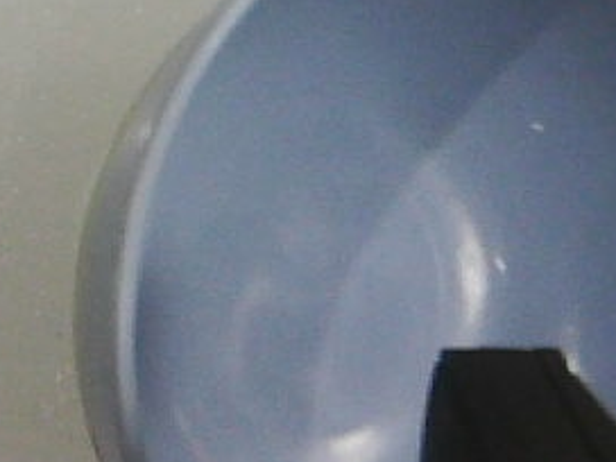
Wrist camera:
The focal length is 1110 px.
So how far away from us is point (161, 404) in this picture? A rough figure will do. 21 cm
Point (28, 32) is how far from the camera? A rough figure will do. 23 cm
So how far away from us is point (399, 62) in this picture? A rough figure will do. 22 cm
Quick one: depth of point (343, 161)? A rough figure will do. 22 cm
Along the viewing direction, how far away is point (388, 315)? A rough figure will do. 23 cm
